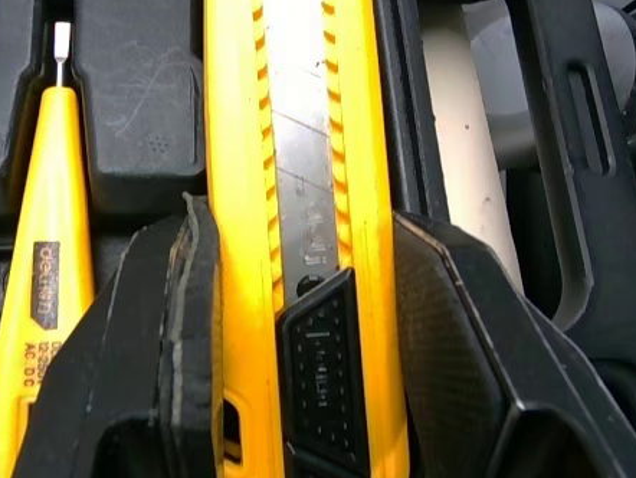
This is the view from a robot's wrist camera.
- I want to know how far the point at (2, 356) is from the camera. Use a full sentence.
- Measured from the camera, the point at (2, 356) is 92 mm away.
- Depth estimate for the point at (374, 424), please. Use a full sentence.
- The distance from the camera to the point at (374, 424) is 92 mm.
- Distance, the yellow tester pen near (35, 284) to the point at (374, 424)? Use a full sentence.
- The segment joining the yellow tester pen near (35, 284) and the point at (374, 424) has a length of 62 mm.
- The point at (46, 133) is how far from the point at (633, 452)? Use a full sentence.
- The point at (46, 133) lies at a distance from the point at (633, 452) of about 100 mm.
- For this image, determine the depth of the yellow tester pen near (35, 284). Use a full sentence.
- The yellow tester pen near (35, 284) appears at a camera distance of 94 mm.
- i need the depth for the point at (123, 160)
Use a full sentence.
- Along the camera's viewing axis, the point at (123, 160) is 100 mm out.
